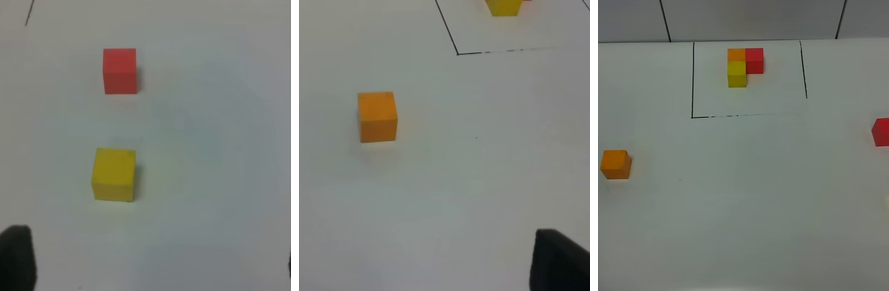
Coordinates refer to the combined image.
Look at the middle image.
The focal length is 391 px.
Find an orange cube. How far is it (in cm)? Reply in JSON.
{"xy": [377, 116], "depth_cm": 40.9}
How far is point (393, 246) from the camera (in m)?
0.370
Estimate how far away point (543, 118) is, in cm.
47.9
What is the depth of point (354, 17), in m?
0.572
